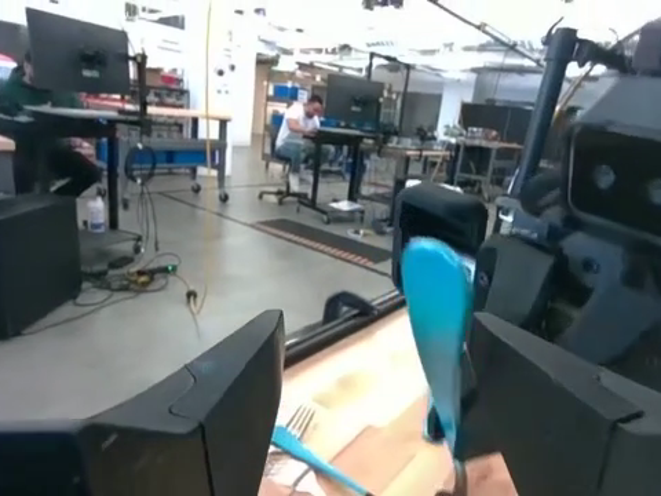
In this image, the depth of the handle at (x=434, y=317) is roughly 0.1 m.
Looking through the camera, the point at (x=117, y=261) is about 3.0 m away.
A straight line from the point at (x=117, y=261) to the handle at (x=434, y=317) would be 3.3 m long.
Comparing the point at (x=259, y=95) and the point at (x=11, y=137), the smaller distance from the camera belongs to the point at (x=11, y=137).
